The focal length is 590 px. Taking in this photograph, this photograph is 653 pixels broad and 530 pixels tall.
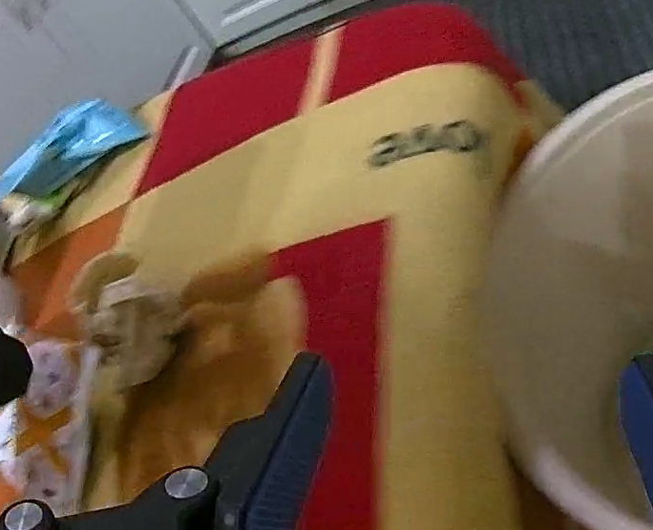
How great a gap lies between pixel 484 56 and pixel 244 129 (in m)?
0.135

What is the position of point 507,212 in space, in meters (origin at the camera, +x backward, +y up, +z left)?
(-0.265, 0.024, -0.084)

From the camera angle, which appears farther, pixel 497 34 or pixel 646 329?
pixel 497 34

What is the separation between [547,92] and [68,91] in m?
0.962

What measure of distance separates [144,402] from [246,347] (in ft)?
0.192

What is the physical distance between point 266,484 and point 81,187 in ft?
1.212

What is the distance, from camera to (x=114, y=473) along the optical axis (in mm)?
234

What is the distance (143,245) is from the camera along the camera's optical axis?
0.312 metres

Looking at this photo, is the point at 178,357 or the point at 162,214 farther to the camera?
the point at 162,214

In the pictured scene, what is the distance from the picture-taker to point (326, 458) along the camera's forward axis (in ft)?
0.605

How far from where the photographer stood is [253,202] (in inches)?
10.91

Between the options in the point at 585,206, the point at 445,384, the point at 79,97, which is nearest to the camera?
the point at 445,384

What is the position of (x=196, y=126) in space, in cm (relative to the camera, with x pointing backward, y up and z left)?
(-35.6, 8.3, 8.4)

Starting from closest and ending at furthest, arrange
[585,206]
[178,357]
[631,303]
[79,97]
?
[178,357] → [585,206] → [631,303] → [79,97]

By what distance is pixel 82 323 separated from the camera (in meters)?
0.234

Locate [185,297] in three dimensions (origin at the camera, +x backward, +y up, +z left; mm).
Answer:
(-268, -15, 66)

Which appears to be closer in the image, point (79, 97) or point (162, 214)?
point (162, 214)

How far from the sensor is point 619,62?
88.2 centimetres

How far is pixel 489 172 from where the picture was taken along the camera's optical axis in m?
0.237

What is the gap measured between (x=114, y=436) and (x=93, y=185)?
8.34 inches

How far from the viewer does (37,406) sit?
0.224m

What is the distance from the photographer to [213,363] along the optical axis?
0.236m

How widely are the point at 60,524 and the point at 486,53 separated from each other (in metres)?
0.276
